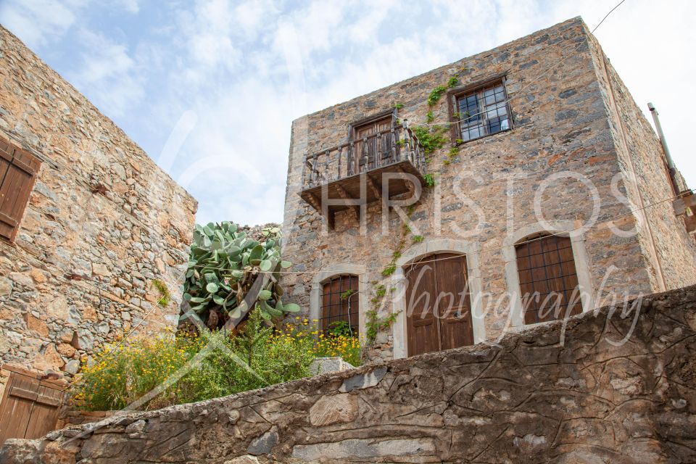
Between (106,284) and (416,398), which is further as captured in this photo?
(106,284)

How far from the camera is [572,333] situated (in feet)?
8.13

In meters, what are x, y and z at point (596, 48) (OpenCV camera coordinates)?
(4.26, -3.14, 9.36)

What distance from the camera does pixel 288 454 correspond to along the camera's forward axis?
2.97 meters

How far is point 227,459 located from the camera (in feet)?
10.2

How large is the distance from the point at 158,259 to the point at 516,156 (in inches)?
225

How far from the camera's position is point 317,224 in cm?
1038

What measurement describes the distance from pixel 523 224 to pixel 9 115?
6.78m

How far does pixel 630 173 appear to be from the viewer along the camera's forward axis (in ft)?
26.8

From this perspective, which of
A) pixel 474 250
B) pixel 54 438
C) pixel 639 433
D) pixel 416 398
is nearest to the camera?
pixel 639 433

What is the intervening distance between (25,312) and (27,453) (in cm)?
253

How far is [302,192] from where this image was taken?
967 centimetres

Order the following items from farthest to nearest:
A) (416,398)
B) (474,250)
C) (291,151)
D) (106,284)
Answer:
(291,151), (474,250), (106,284), (416,398)

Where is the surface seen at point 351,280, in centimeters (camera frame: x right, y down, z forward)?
(6, 85, 947)

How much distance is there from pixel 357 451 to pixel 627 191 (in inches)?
256

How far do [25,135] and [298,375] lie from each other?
4.00 meters

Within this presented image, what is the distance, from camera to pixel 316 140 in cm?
1136

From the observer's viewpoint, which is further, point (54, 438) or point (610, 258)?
point (610, 258)

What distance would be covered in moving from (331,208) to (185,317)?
319 cm

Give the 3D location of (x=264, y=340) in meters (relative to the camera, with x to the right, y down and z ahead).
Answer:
(-1.00, 1.30, 6.53)

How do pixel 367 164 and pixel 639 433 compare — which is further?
pixel 367 164

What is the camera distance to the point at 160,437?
11.0 ft

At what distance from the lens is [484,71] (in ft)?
32.4
